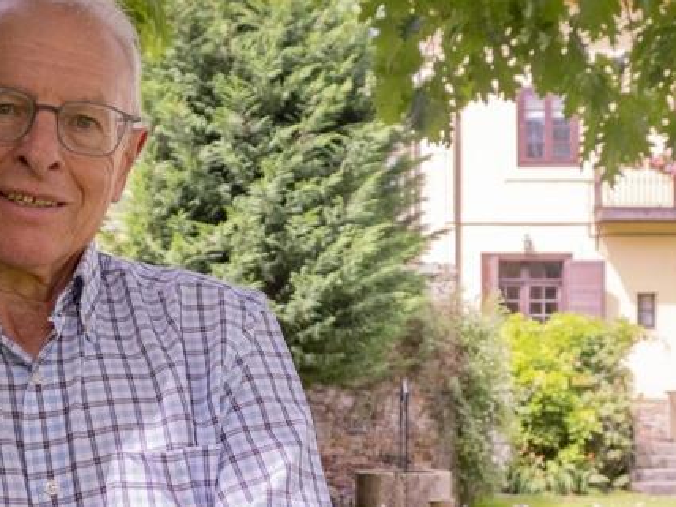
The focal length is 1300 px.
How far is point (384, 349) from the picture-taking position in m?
15.8

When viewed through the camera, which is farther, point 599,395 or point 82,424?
point 599,395

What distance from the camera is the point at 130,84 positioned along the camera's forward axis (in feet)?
6.30

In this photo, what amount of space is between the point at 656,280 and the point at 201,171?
35.0 feet

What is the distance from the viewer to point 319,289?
48.6ft

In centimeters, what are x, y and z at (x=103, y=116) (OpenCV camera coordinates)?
(-33, -19, 186)

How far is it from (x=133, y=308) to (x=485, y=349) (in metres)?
15.8

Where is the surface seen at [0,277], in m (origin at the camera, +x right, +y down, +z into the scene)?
(-0.48, 0.03, 1.82)

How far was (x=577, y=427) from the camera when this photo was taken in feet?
64.1

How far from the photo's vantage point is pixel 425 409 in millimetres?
16642

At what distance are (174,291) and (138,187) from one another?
1358cm

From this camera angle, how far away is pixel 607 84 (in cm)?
480

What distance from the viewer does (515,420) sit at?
19132 mm

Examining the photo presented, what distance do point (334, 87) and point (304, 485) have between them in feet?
45.1

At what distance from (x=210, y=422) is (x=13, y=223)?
389 mm

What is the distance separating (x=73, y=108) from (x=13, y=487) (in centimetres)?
54

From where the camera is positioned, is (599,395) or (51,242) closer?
(51,242)

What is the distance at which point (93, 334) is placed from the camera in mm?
1812

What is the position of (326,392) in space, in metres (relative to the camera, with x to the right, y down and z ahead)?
(-0.15, 1.73, 16.00)

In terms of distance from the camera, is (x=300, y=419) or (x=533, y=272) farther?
(x=533, y=272)

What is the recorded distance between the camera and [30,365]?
5.76 ft
